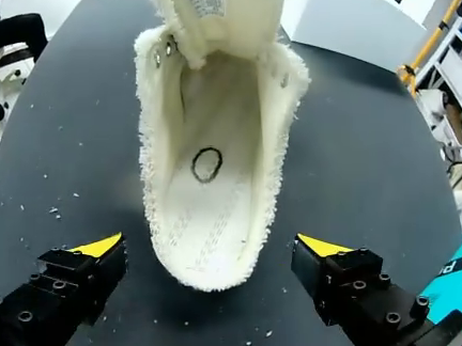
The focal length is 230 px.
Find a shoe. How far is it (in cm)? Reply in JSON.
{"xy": [214, 88], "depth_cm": 21.1}
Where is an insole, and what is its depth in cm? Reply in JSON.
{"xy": [206, 201], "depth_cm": 16.2}
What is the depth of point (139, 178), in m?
0.174
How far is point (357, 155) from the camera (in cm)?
21.8
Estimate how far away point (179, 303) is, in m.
0.135
